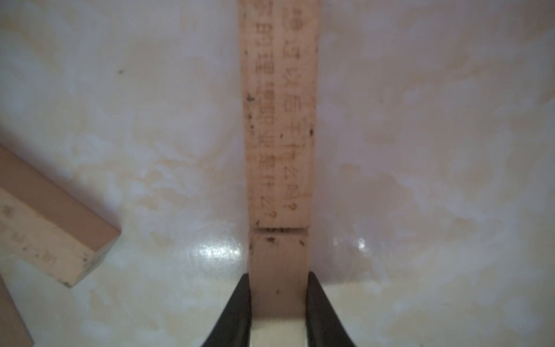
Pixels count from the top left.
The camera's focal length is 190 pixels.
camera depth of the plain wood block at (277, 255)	0.078 meters
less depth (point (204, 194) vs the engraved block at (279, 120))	The engraved block at (279, 120)
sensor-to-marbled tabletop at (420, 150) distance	0.080 meters
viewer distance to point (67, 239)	0.080 meters
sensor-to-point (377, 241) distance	0.092 meters
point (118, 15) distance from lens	0.071 meters
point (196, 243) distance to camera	0.094 meters
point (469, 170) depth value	0.082 meters
